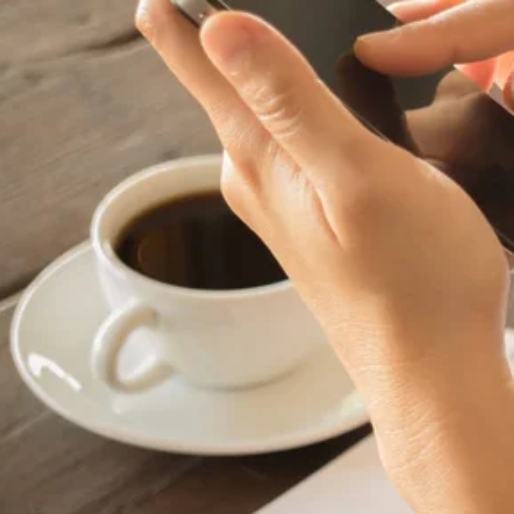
The breadth of the white coffee cup is about 8.1 cm.
At full length, the white saucer measures close to 12.3 cm.
The camera sees the smartphone at a depth of 64.9 cm.
In this image, the depth of the white coffee cup is roughly 70.3 cm.
